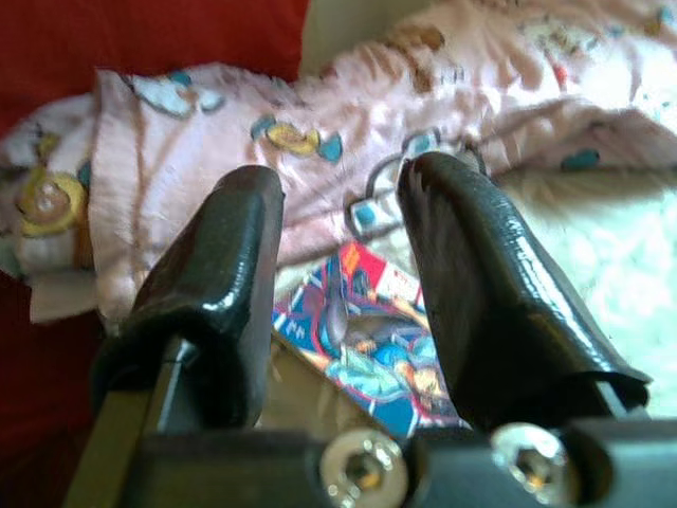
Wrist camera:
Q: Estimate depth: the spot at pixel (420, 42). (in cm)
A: 90.8
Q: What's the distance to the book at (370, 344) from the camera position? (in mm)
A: 409
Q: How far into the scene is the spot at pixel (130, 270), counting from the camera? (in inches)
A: 18.2
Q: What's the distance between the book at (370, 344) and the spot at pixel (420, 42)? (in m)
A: 0.745
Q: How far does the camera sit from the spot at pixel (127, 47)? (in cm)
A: 62.6
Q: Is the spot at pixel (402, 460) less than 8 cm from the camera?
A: Yes
